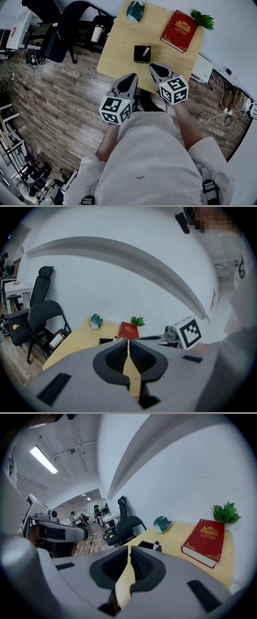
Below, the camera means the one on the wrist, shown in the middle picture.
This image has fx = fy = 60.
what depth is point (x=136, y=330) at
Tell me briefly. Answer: About 59.5 centimeters.
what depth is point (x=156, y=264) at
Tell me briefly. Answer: About 48.7 centimeters.
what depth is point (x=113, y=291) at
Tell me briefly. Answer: About 59.0 centimeters.
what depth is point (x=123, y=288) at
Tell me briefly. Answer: About 59.4 centimeters.
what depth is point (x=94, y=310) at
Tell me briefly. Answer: About 61.4 centimeters.
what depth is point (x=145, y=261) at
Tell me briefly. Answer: About 51.5 centimeters.
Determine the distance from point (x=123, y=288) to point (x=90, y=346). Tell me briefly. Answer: Roughly 56.4 centimeters in a straight line.
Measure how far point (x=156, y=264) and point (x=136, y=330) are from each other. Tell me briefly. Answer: approx 70.2 centimeters
